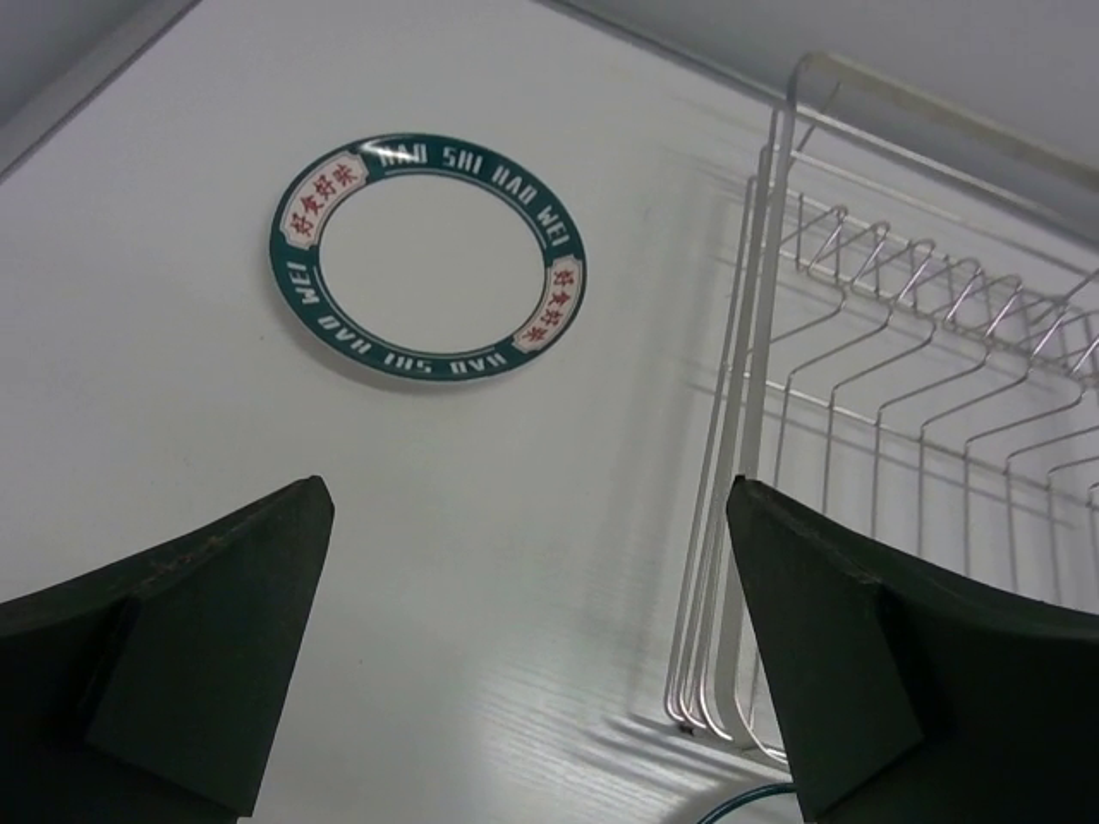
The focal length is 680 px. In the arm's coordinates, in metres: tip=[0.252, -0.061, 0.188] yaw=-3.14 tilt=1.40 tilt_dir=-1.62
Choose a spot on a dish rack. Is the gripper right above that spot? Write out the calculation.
Dish rack: pixel (910, 378)
Spot straight below the gripper: (422, 649)
Offset right in the image ≈ 0.309 m
Offset up in the image ≈ 0.186 m
Image right, in the arm's axes = (cos(yaw), sin(yaw)) = (cos(-3.14), sin(-3.14)) = (-1.000, -0.002)
Image up, in the arm's axes = (-sin(yaw), cos(yaw)) = (0.002, -1.000)
Move = offset right × image right + offset up × image up = 0.309 × (-1.000, -0.002) + 0.186 × (0.002, -1.000) = (-0.309, -0.187) m
New position = tip + move = (0.252, -0.061) + (-0.309, -0.187) = (-0.057, -0.248) m
Length of the move = √((-0.309)² + (-0.187)²) = 0.361 m
Lined up (within 0.02 m)? 0.361 ≥ 0.02, so no
